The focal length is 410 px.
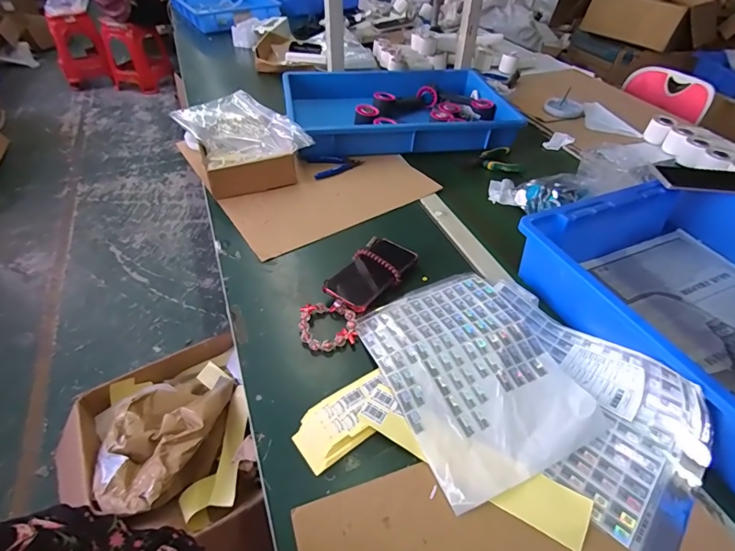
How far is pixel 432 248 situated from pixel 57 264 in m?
1.772

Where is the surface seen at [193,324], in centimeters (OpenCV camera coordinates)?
(-65.8, 18.6, 156.7)

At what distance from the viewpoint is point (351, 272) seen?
65.3cm

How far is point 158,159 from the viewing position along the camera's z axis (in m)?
2.538

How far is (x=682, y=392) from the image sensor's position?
467 millimetres

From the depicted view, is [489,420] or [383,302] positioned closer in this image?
[489,420]

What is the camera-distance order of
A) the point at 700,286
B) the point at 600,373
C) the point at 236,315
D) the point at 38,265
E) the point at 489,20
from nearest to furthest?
1. the point at 600,373
2. the point at 236,315
3. the point at 700,286
4. the point at 38,265
5. the point at 489,20

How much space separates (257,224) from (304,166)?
230 millimetres

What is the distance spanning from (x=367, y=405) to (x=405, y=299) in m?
0.192

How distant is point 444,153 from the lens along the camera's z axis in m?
1.008

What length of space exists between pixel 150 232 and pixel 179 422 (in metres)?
1.387

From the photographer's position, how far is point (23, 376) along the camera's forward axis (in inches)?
56.35

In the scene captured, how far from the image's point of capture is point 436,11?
172.6 centimetres

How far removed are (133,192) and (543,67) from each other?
2085 mm

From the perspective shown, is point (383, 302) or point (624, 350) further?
point (383, 302)

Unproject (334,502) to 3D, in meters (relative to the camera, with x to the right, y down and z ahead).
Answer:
(-0.036, 0.242, 0.443)

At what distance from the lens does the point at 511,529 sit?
41.9cm

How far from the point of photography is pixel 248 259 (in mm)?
724

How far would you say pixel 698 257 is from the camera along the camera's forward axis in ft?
2.455

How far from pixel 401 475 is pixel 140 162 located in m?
2.680

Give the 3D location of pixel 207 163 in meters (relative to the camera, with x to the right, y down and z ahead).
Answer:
(-0.330, -0.230, 0.853)

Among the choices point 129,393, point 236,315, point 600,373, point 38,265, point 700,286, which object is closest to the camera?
point 600,373
